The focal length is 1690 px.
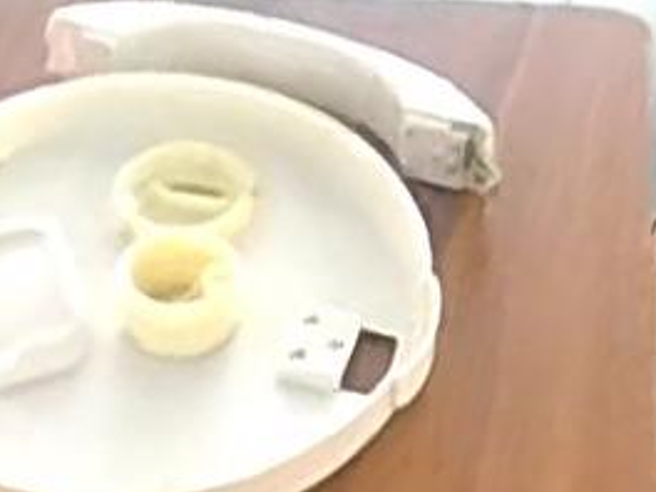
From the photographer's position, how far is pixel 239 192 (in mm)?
655

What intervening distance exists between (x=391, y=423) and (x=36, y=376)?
0.124 m

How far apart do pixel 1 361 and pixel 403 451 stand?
0.143 meters

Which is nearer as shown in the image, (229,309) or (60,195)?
(229,309)

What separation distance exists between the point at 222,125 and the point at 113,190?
5.0 cm

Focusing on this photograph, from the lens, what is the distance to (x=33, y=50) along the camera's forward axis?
0.724m

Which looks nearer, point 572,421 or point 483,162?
point 572,421

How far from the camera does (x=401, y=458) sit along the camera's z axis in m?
0.568

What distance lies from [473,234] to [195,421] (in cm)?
13.0

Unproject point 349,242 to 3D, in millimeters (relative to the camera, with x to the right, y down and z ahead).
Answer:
(8, -1, 635)

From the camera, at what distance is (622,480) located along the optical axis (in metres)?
0.584

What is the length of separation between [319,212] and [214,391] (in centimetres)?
9.6

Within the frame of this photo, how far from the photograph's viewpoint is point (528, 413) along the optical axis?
0.592 metres

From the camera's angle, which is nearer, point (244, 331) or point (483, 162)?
point (244, 331)

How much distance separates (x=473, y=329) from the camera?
23.97 inches

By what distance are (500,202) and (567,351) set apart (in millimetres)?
65

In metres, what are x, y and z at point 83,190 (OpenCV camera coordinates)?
(-0.097, -0.022, 0.669)

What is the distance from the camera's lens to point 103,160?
0.667 metres

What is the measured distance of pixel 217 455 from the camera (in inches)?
22.28

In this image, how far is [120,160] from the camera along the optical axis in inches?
26.23

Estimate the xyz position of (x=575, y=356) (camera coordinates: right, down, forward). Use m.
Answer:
(0.088, 0.040, 0.615)
